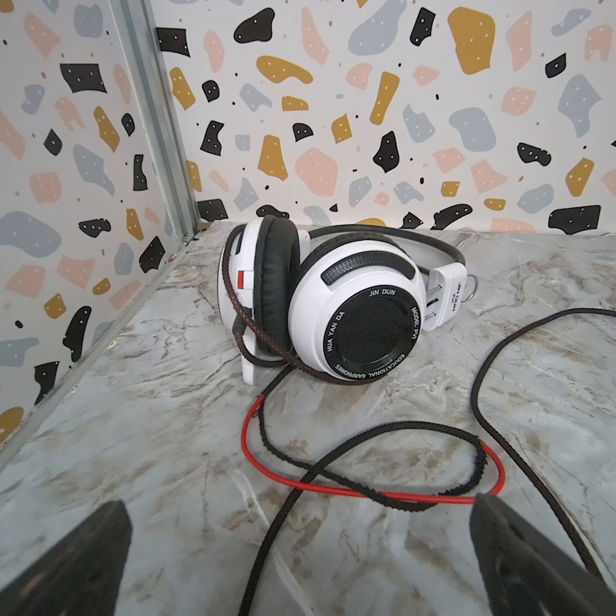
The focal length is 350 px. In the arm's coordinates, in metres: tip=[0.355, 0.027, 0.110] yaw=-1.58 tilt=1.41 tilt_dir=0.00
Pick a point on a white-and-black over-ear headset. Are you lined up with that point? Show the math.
White-and-black over-ear headset: pixel (348, 309)
Going straight down, the gripper lands: below the picture
Gap right in the picture ≈ 0.030 m
Gap up in the picture ≈ 0.126 m
Picture right, in the arm's axes = (cos(yaw), sin(yaw)) = (cos(-1.58), sin(-1.58)) = (-0.009, -1.000)
Picture up, in the arm's axes = (-sin(yaw), cos(yaw)) = (1.000, -0.009)
Move = gap right × picture right + gap up × picture up = 0.030 × (-0.009, -1.000) + 0.126 × (1.000, -0.009) = (0.126, -0.031) m
Goal = tip + move = (0.355, 0.027) + (0.126, -0.031) = (0.481, -0.004) m
Distance to move = √(0.126² + (-0.031)²) = 0.130 m
Lined up (within 0.02 m)? 0.130 ≥ 0.02, so no
